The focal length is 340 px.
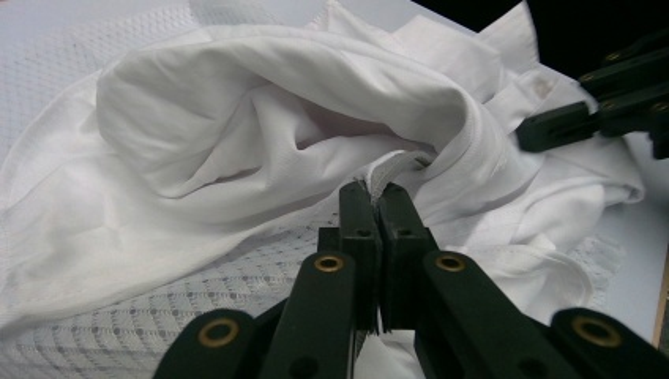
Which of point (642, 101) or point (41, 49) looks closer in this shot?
point (642, 101)

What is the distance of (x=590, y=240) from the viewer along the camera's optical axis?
217 millimetres

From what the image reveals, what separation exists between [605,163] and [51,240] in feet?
1.038

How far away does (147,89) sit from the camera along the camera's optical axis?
139mm

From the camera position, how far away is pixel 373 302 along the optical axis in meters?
0.078

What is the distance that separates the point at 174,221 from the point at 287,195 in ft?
0.221

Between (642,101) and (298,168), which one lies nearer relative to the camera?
(298,168)

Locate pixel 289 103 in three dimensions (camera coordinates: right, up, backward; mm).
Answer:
(-18, 35, -139)

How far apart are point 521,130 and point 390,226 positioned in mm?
164

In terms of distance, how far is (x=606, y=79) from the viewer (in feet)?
0.684

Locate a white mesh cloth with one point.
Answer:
(119, 316)

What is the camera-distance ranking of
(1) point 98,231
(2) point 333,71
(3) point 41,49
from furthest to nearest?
(3) point 41,49 → (1) point 98,231 → (2) point 333,71

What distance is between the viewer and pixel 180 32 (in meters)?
0.282

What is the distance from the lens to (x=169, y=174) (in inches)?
6.78

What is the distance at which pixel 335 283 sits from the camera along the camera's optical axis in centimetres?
6.5

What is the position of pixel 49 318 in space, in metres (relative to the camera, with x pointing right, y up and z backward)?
(-0.121, -0.055, -0.145)

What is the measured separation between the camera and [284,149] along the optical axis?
13.8 cm

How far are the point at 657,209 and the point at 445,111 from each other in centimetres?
22.0
